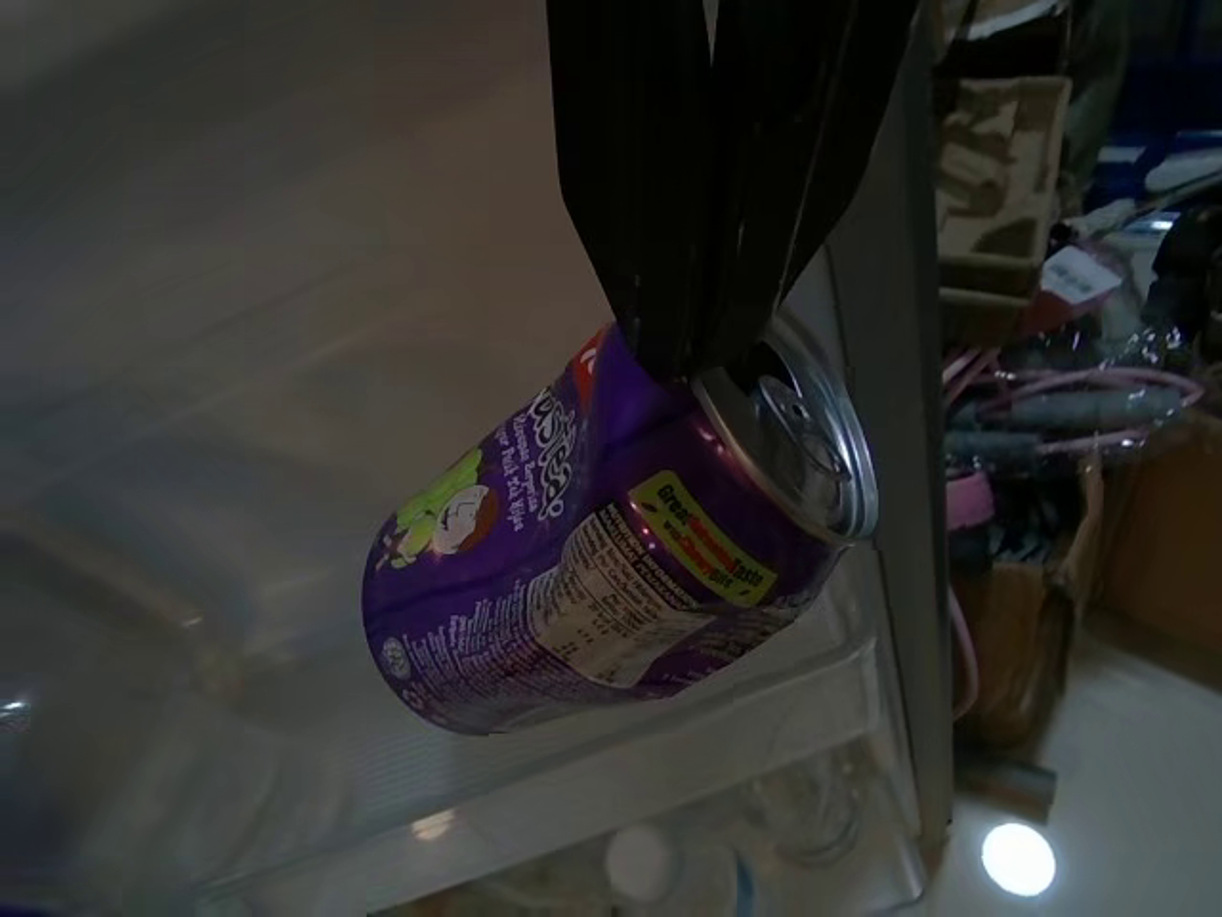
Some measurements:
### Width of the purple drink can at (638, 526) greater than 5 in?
No

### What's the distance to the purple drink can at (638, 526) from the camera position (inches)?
I'd say 4.2 in.

